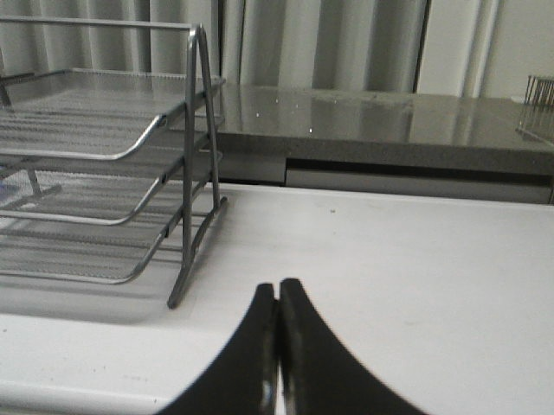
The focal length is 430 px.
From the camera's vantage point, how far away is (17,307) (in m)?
0.432

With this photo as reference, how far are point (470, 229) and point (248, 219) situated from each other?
13.07 inches

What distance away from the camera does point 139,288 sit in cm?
46.8

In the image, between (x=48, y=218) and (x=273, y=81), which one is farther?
(x=273, y=81)

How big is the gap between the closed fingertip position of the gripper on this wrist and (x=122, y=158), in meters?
0.297

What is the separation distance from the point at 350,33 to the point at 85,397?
113.9 centimetres

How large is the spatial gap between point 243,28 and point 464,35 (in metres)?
0.602

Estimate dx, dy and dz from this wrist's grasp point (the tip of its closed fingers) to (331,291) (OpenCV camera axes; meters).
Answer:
(0.061, 0.074, 0.362)

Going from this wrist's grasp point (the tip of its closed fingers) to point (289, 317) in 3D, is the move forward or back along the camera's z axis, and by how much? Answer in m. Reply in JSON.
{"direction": "back", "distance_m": 0.026}

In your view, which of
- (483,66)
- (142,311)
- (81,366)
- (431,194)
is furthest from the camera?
(483,66)

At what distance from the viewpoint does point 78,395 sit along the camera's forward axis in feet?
1.114

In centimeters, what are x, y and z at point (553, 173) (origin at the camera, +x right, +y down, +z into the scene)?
(46.1, -4.0, 71.0)

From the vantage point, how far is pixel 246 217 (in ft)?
2.113

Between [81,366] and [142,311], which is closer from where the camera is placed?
[81,366]

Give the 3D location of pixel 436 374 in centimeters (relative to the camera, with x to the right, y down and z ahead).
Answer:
(14.1, 15.4, 37.2)

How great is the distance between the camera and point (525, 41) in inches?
45.18

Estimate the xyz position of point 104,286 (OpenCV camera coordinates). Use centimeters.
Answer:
(-18.6, 9.7, 46.8)

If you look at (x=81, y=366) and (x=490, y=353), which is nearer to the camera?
(x=81, y=366)

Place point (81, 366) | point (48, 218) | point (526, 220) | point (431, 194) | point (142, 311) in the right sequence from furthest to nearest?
point (431, 194), point (526, 220), point (142, 311), point (48, 218), point (81, 366)

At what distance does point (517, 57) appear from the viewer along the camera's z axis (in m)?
1.162

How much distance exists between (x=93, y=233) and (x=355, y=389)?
1.807ft

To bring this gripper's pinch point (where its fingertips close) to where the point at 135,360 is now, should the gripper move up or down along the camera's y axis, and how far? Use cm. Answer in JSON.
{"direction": "down", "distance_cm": 10.9}

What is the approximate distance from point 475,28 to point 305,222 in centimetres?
84.9

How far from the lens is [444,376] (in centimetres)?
37.1

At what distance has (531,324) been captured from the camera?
441 millimetres

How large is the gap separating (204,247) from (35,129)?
0.237m

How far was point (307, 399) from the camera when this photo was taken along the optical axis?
0.063 m
